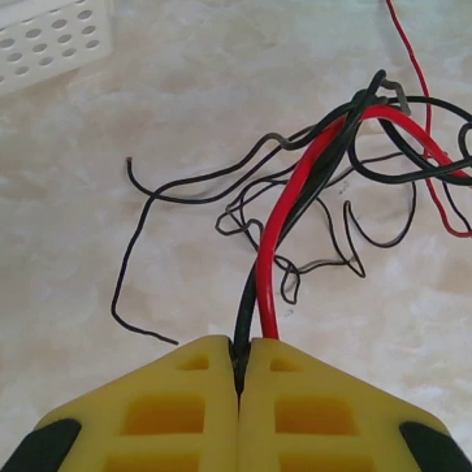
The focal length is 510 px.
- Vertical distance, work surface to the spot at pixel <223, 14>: 0 centimetres
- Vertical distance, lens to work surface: 29 centimetres
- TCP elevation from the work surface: 19 centimetres
